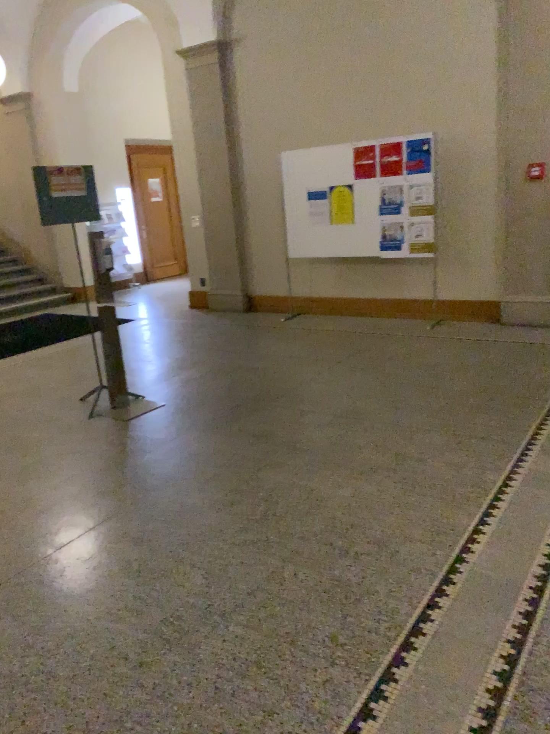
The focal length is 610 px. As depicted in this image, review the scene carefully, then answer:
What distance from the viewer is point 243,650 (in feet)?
6.90

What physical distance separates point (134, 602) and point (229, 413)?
6.94ft

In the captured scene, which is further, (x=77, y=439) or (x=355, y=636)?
(x=77, y=439)

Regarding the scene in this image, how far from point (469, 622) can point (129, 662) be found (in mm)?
1191

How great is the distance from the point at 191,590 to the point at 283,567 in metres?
0.39

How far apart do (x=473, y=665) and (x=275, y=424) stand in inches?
91.9

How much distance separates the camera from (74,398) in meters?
4.99

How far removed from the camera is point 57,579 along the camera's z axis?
2600mm

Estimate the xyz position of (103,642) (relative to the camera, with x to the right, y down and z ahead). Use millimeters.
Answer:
(-614, 1019, 2199)

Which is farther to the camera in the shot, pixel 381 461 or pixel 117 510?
pixel 381 461

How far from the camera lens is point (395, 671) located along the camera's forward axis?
77.4 inches

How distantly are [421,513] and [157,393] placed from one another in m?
2.70

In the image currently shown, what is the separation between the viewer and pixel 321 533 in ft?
9.18

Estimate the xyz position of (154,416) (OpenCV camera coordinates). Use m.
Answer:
(-0.88, 0.42, 4.49)

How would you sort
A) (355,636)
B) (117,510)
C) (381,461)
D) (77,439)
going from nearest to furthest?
(355,636) < (117,510) < (381,461) < (77,439)

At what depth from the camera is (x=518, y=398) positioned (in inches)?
163

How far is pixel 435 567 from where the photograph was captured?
247 cm

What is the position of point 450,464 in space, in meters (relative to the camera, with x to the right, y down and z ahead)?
(0.96, 0.58, 3.34)

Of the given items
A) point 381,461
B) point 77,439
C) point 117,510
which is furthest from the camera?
point 77,439

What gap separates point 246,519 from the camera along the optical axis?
297cm

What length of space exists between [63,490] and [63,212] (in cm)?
209

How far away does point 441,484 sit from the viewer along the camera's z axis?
3.13m
